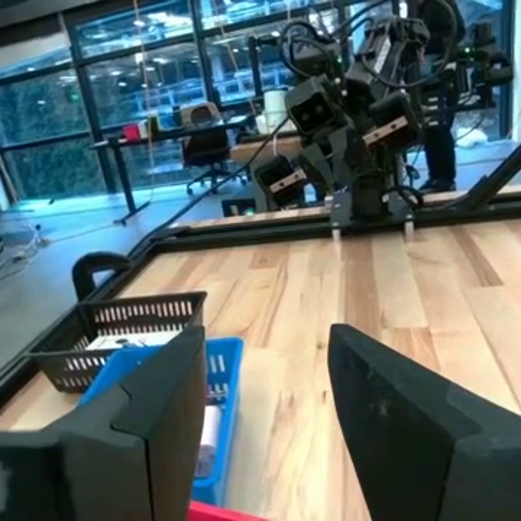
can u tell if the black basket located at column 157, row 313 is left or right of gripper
Left.
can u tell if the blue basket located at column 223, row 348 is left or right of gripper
Left.
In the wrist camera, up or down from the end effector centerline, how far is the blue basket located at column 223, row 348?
Down by 0.142 metres.
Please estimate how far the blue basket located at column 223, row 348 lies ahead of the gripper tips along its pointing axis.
0.247 metres.
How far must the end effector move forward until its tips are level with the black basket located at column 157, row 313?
0.391 metres.
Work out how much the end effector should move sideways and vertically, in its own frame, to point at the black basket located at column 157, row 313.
Left by 0.094 metres / down by 0.180 metres.
